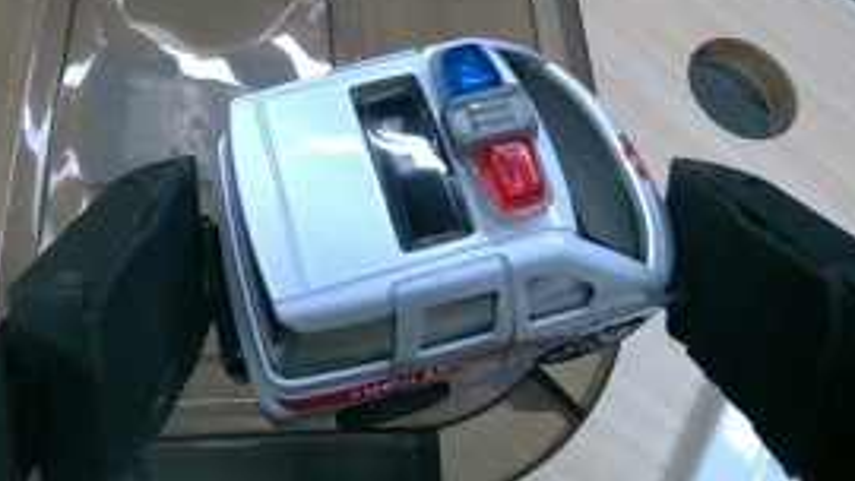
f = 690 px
Query: Estimate the toy car seen at x=444, y=235's real width, not how big it looks in the image.
A. 0.02 metres B. 0.05 metres C. 0.03 metres D. 0.01 metres
Result: B
Query: How far into the scene is the toy car seen at x=444, y=235, counting from the camera?
A. 0.07 metres B. 0.03 metres
Result: A
